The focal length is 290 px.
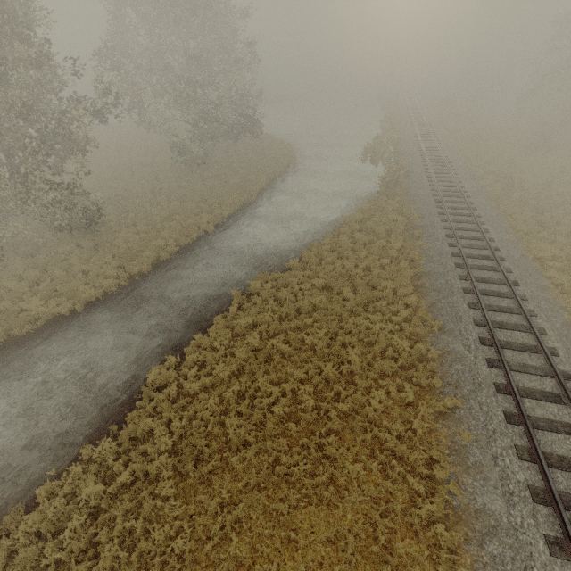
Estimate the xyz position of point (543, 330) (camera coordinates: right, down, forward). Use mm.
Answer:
(9980, 1741, 11031)

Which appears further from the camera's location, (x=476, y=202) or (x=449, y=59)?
(x=449, y=59)

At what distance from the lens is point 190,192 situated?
80.5 feet

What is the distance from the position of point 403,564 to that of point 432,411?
395 centimetres

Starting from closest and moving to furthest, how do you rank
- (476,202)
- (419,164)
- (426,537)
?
(426,537) → (476,202) → (419,164)

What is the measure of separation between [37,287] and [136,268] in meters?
5.12

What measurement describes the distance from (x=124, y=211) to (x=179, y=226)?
249 inches

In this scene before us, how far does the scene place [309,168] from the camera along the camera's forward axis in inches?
1158

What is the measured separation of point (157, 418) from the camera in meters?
9.84

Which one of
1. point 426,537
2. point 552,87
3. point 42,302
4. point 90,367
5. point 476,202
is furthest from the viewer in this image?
point 552,87

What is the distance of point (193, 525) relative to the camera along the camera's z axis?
757 cm

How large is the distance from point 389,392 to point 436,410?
1.55m

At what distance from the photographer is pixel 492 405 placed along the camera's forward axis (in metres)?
8.97

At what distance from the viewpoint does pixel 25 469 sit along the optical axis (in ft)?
29.1

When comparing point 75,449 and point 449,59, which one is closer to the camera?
point 75,449

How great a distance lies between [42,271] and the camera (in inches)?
653

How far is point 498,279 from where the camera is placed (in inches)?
529

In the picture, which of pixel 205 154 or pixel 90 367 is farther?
pixel 205 154
